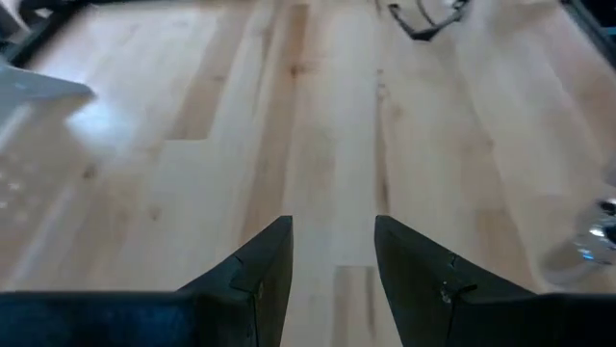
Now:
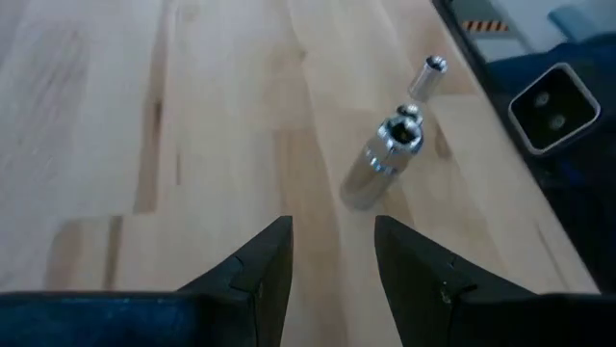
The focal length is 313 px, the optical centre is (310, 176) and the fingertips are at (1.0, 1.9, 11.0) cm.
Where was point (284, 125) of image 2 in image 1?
[480, 205]
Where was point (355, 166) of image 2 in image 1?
[559, 249]
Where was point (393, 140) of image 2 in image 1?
[608, 240]
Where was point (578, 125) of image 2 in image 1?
out of view
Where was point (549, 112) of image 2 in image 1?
out of view
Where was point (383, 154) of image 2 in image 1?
[598, 250]
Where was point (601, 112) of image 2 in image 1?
out of view
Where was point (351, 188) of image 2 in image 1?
[554, 266]
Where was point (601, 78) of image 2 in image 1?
out of view
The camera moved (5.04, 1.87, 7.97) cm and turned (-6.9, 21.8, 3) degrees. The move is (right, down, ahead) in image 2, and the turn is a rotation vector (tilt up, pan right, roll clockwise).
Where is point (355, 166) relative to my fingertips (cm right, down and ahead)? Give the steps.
In image 1: (559, 249)
Lens distortion: too large to triangulate
Estimated depth ≈ 15.6 cm
Right of the camera = (x - centre x) · depth / focal length = (355 - 310) · 15.6 / 313 = 2.2 cm
Down from the camera = (y - centre y) · depth / focal length = (166 - 176) · 15.6 / 313 = -0.5 cm
Offset = (right, down, depth) - fingertips = (2.2, -0.5, 15.6) - (1.0, 1.9, 11.0) = (1.2, -2.4, 4.6) cm
Between the fingers? no
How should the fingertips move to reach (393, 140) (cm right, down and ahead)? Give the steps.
In image 1: (608, 240)
Lens distortion: too large to triangulate
Estimated depth ≈ 12.7 cm
Right of the camera = (x - centre x) · depth / focal length = (393 - 310) · 12.7 / 313 = 3.4 cm
Down from the camera = (y - centre y) · depth / focal length = (140 - 176) · 12.7 / 313 = -1.5 cm
Offset = (right, down, depth) - fingertips = (3.4, -1.5, 12.7) - (1.0, 1.9, 11.0) = (2.4, -3.4, 1.7) cm
Between the fingers? no
